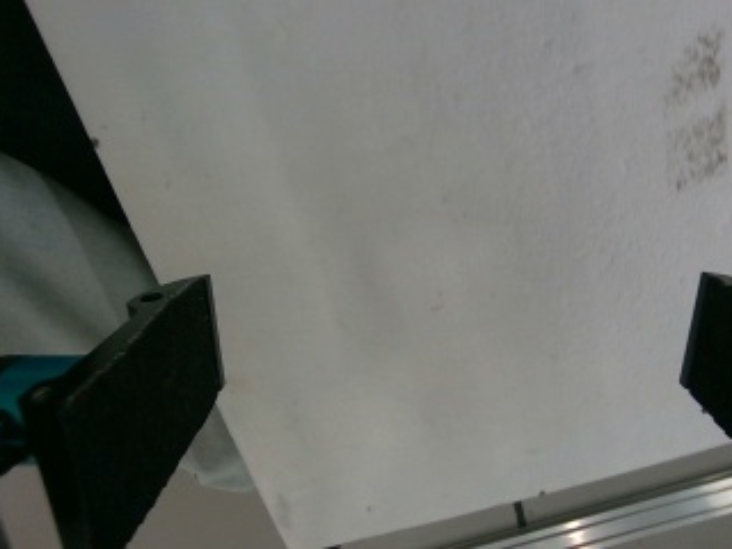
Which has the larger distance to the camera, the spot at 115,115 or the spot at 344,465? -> The spot at 344,465.
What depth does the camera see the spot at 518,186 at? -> Around 17.9cm.
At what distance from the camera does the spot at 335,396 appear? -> Around 20.5cm.
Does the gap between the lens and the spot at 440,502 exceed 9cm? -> Yes.
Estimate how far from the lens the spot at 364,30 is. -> Around 16.4cm.
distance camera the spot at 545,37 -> Around 16.4cm.
